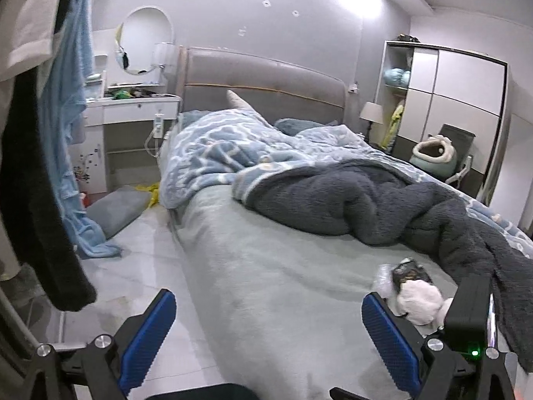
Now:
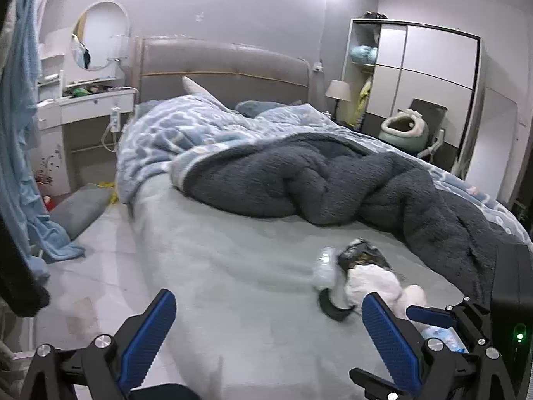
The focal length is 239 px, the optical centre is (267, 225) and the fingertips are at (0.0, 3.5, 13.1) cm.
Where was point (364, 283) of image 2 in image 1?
[414, 294]
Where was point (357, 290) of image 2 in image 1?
[409, 300]
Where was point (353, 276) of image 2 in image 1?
[405, 288]
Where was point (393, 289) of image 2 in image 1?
[437, 300]
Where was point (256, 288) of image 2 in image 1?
[327, 296]
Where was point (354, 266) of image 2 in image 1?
[405, 280]
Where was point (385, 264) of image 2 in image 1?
[429, 280]
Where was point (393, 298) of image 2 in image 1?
[437, 307]
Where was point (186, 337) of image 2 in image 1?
[260, 338]
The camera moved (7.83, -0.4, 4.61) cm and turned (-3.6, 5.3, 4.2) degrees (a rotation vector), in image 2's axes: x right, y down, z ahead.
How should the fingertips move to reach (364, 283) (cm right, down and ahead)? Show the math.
In image 1: (414, 294)
Lens distortion: too large to triangulate
Depth: about 28.4 cm
Right of the camera: about 12.5 cm
Down from the camera: about 7.4 cm
Offset = (right, down, depth) - fingertips = (12.5, 7.4, 28.4) - (0.0, 3.5, 13.1) = (12.5, 3.9, 15.3) cm
Would closing now pinch that exact spot? no
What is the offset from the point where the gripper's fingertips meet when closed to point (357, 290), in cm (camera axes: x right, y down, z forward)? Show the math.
In image 1: (409, 300)
Lens distortion: too large to triangulate
Depth: about 28.3 cm
Right of the camera: about 11.6 cm
Down from the camera: about 8.2 cm
Offset = (right, down, depth) - fingertips = (11.6, 8.2, 28.3) - (0.0, 3.5, 13.1) = (11.6, 4.7, 15.2) cm
Would closing now pinch that exact spot? no
